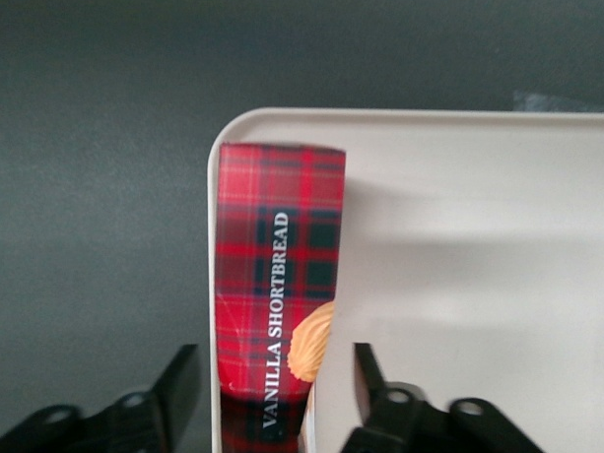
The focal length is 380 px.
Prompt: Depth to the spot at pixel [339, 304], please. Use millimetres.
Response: It's roughly 226mm from the lens.

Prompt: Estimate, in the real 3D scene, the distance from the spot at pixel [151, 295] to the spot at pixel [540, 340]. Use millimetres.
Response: It's about 237mm.

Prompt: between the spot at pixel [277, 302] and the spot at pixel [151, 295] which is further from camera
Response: The spot at pixel [151, 295] is the farther one.

